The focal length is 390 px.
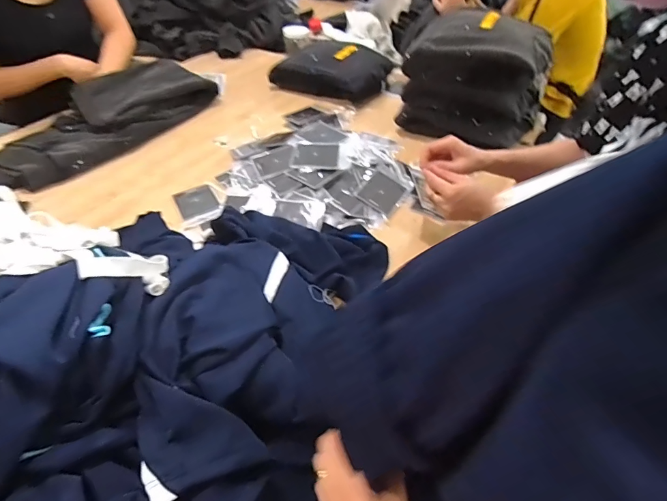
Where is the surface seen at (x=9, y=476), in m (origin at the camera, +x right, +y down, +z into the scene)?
(-0.273, 0.190, 0.329)

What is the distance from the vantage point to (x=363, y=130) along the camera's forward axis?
1.098 metres

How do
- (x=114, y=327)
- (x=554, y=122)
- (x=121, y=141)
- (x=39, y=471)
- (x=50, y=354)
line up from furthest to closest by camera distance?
(x=554, y=122) > (x=121, y=141) > (x=114, y=327) > (x=50, y=354) > (x=39, y=471)

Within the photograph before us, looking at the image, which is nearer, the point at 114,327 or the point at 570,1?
the point at 114,327

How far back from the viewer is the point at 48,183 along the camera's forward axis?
84.7cm

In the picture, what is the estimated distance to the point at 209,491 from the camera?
0.372 metres

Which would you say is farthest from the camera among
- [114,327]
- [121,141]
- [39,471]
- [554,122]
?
[554,122]

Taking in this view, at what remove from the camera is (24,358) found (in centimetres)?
35.5

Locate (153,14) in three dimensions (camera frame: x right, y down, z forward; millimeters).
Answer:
(-683, -892, 1475)

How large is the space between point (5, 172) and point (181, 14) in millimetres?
957

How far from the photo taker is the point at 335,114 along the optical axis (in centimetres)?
109.3

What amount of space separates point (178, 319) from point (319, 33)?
1292 millimetres

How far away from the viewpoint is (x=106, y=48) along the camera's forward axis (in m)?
1.081

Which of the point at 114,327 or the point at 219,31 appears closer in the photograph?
the point at 114,327

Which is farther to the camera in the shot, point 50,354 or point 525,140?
point 525,140

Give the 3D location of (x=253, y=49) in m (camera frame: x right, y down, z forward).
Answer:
(-0.304, -0.762, 1.479)

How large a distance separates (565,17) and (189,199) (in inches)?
45.04

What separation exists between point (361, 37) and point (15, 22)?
1.056m

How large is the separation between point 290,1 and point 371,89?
115.9 cm

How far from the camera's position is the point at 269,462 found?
1.359 feet

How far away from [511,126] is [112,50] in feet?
3.571

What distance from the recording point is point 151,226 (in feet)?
2.213

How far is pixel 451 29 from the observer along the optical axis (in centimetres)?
92.1
